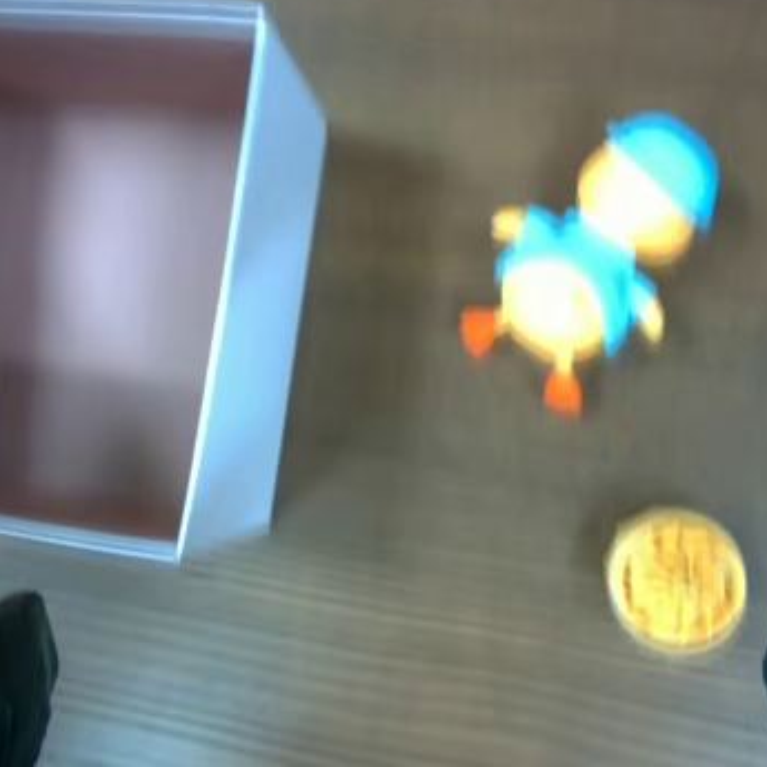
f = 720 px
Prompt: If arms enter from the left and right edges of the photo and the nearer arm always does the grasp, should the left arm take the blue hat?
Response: no

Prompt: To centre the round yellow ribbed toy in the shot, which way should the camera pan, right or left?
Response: right

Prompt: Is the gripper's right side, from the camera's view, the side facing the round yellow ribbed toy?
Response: yes

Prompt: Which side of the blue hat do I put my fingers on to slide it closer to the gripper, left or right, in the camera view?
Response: right

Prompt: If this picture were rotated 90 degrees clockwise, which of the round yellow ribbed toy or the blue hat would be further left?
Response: the round yellow ribbed toy

